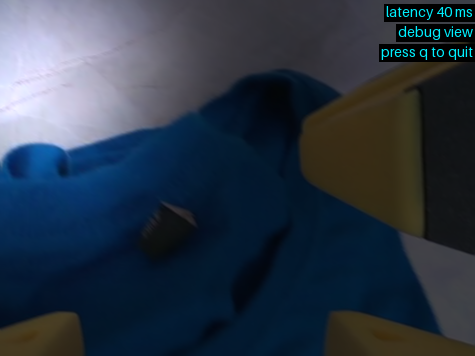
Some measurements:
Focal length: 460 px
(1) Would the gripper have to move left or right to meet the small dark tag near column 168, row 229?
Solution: left
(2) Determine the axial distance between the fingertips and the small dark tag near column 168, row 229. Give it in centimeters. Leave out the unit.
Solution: 6.3
